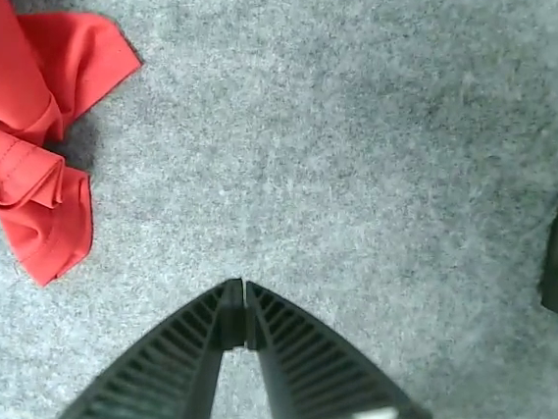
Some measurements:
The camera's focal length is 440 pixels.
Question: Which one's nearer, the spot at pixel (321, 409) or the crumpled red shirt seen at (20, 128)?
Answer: That's the spot at pixel (321, 409).

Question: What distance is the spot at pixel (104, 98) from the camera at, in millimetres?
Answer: 229 millimetres or so.

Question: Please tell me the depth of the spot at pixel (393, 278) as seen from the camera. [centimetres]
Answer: About 24.3 centimetres.

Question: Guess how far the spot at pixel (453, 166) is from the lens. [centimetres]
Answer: Somewhere near 23.2 centimetres.

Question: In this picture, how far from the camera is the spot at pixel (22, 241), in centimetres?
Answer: 22.0 centimetres or so.

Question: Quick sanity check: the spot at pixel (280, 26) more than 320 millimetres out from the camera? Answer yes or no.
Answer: No.

